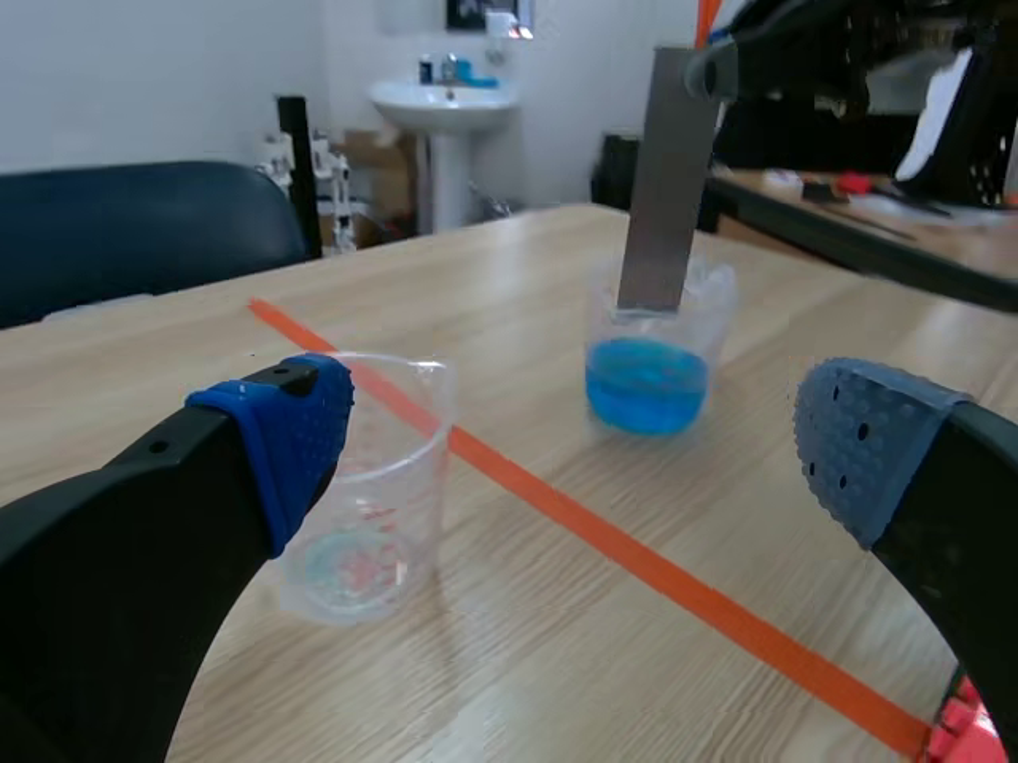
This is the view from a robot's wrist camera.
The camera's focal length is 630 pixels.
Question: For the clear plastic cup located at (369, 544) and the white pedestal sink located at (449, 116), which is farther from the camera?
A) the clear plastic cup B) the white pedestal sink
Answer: B) the white pedestal sink

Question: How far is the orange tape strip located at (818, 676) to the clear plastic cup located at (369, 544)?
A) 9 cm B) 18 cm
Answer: B) 18 cm

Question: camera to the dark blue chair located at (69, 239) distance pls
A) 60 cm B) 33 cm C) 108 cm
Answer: A) 60 cm

